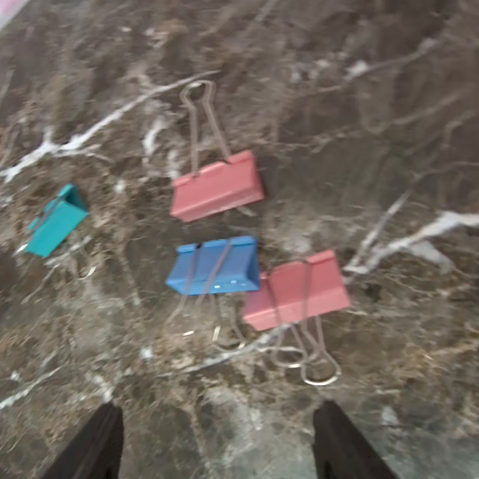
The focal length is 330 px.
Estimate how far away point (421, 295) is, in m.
0.16
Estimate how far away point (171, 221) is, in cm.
21.3
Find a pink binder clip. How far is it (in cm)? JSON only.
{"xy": [224, 186], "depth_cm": 18.4}
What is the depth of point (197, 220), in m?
0.21
